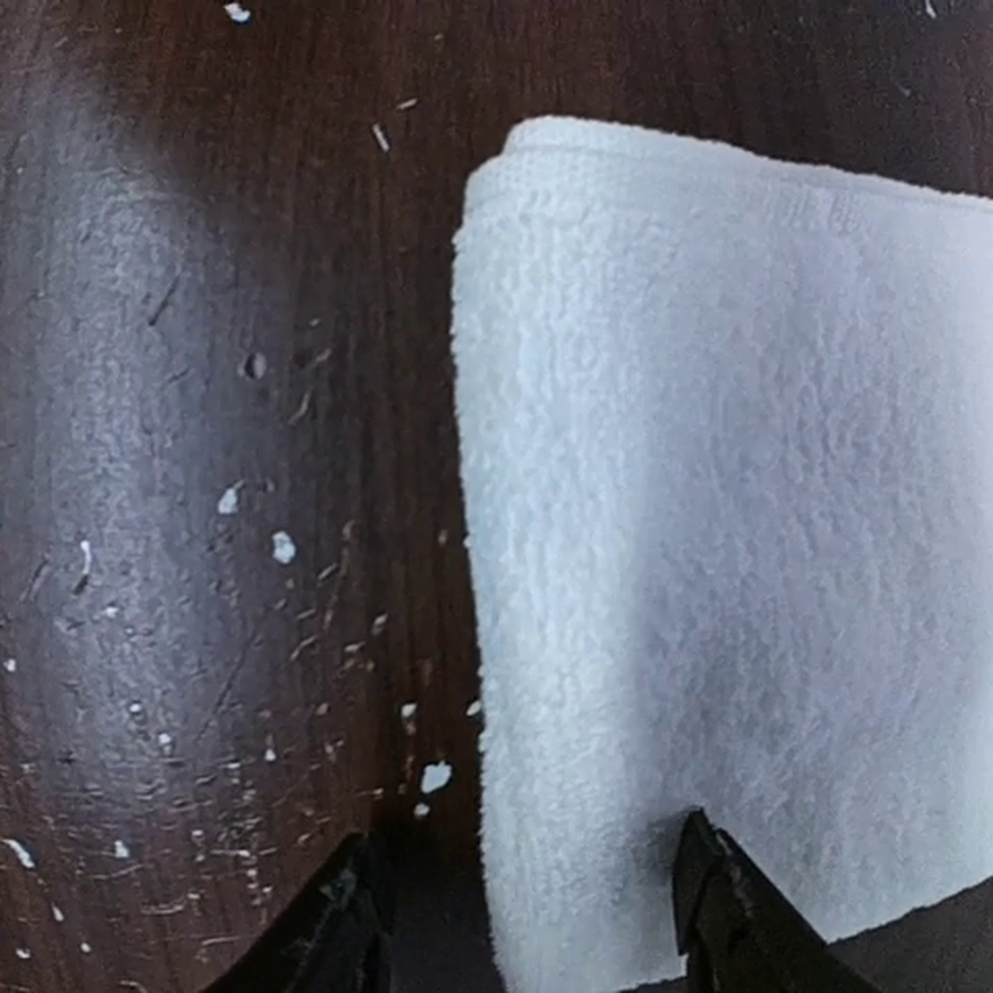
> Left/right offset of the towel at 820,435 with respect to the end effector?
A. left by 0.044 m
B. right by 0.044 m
B.
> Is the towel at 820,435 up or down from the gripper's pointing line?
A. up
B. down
A.
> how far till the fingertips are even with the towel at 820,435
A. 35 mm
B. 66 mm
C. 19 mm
A.
